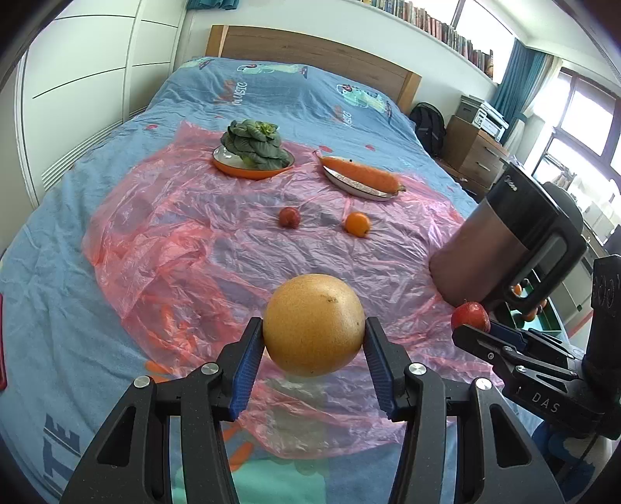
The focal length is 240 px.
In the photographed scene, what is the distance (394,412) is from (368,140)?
98.6 cm

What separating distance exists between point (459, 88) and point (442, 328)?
2.183m

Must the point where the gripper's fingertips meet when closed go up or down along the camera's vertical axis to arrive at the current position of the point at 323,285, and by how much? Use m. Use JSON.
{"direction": "up", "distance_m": 0.024}

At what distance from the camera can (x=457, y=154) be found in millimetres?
1536

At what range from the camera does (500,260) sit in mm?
260

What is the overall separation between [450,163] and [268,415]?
6.888 ft

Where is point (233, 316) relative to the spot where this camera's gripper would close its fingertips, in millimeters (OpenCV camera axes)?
(-76, 19, 92)

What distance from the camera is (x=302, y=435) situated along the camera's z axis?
0.163 meters

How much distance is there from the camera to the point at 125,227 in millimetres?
242

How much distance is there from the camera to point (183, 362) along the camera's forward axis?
174mm

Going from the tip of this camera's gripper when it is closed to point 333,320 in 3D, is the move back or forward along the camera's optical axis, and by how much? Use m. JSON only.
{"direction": "back", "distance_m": 0.034}

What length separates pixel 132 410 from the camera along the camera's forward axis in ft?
0.164

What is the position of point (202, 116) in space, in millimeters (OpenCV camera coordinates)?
(-376, -502, 647)

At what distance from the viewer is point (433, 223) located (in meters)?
0.442

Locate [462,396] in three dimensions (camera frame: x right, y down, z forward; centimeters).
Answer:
(5.3, 4.7, 6.1)

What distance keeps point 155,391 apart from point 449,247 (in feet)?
1.351

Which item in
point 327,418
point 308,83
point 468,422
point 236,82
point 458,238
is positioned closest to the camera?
point 468,422

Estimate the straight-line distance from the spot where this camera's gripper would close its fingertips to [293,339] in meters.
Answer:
0.036

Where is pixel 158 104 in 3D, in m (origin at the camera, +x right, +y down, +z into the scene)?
(-0.642, -0.660, 0.682)

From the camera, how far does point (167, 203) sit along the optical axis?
287 mm

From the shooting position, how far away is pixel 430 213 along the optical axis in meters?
0.493

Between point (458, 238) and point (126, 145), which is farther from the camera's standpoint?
point (126, 145)

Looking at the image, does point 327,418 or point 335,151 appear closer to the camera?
point 327,418

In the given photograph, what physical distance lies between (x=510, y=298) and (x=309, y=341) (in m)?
0.332

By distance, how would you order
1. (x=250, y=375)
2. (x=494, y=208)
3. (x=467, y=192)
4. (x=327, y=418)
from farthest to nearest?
(x=467, y=192) > (x=494, y=208) > (x=327, y=418) > (x=250, y=375)

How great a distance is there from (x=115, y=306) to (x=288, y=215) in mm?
253

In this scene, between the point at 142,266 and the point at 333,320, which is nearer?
the point at 333,320
